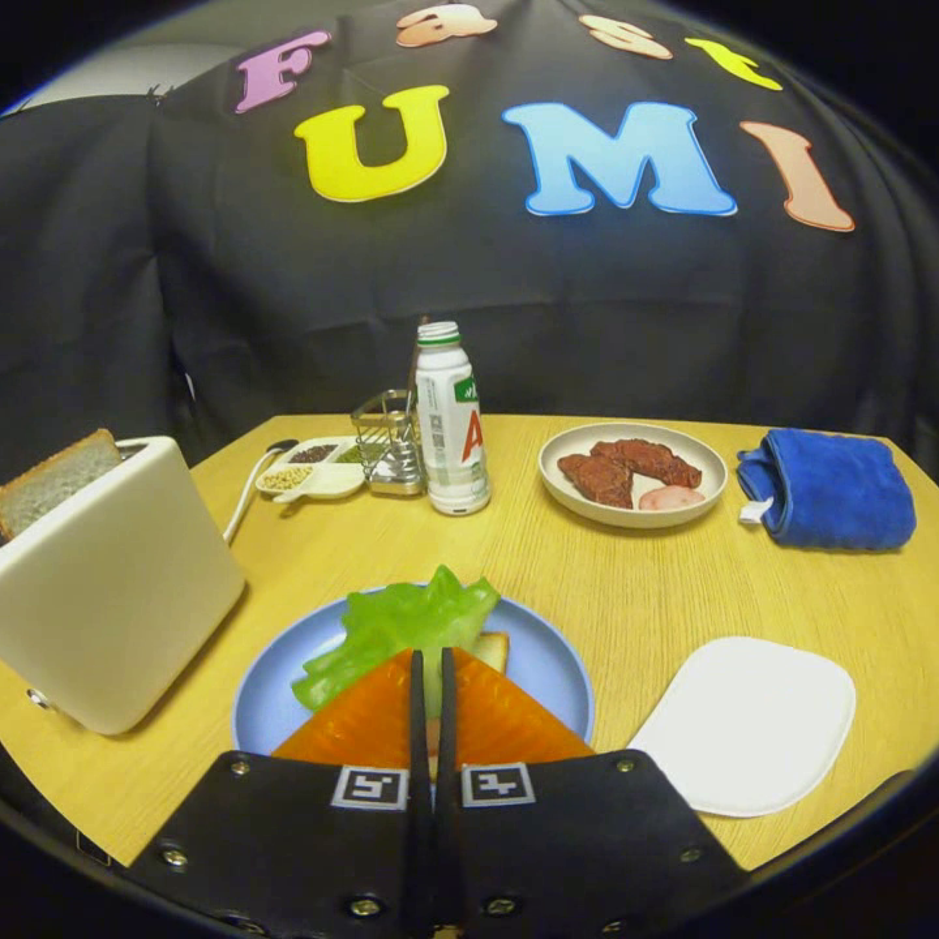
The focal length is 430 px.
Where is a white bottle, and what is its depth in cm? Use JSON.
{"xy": [450, 424], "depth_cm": 38.6}
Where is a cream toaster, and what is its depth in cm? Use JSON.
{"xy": [98, 594], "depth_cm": 19.7}
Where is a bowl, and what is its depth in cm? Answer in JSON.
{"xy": [633, 472], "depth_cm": 44.5}
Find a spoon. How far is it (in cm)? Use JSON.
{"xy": [249, 485], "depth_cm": 50.9}
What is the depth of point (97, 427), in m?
0.73
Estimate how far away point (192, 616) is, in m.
0.28
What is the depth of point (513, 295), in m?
0.64
